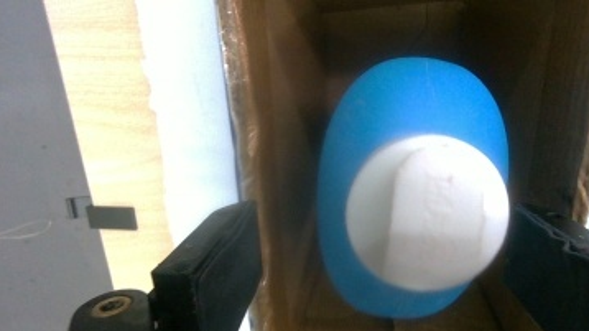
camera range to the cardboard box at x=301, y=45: 6.6 in.
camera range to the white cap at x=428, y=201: 2.5 in.
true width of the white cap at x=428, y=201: 1.2 in.
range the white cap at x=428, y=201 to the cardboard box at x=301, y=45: 5.2 in.
